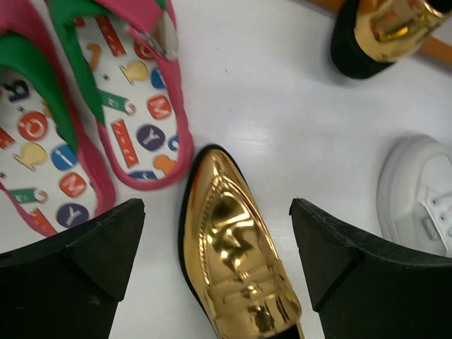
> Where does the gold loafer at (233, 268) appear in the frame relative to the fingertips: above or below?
Below.
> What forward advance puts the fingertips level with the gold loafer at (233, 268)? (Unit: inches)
0.4 inches.
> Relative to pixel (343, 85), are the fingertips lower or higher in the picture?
Lower.
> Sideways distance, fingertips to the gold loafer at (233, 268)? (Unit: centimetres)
1.1 centimetres to the right.
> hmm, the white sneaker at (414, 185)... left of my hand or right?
Right.
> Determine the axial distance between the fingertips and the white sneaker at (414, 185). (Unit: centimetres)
11.3 centimetres.
